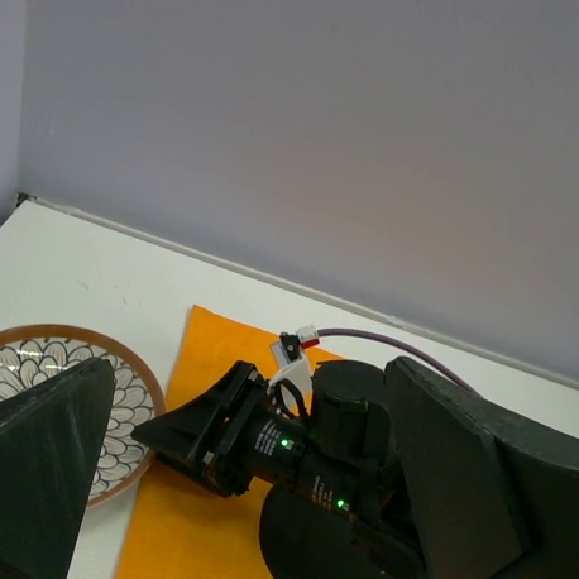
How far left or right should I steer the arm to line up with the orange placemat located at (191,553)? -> Left 0.062 m.
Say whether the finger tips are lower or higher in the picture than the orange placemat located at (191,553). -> Higher.
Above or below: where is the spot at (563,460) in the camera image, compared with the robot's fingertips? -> Below.
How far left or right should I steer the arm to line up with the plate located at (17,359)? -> Left 0.243 m.
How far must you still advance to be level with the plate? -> 0.188 m.
